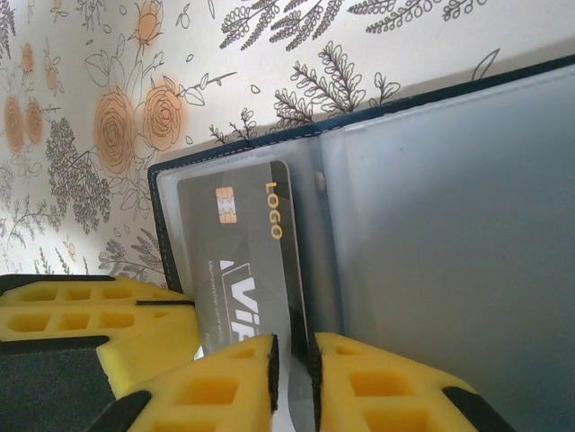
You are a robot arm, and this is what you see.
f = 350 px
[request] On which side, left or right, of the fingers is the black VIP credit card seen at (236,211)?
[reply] Left.
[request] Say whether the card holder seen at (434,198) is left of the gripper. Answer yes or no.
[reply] No.
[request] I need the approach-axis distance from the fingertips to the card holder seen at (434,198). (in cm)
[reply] 0.7 cm.
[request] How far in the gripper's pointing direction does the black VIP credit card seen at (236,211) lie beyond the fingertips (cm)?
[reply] 3.4 cm.
